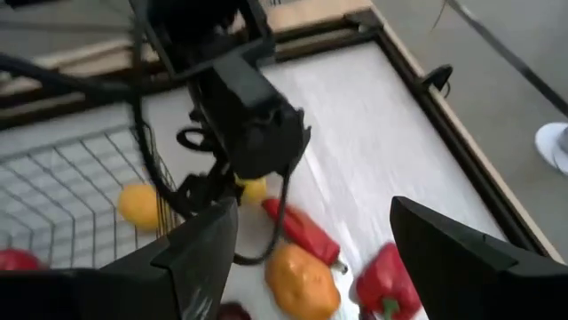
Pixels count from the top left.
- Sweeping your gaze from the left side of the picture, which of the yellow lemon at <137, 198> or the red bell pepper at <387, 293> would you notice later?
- the red bell pepper
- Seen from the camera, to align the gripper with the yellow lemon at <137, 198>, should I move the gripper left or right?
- left
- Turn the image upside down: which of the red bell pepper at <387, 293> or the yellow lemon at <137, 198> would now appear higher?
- the red bell pepper
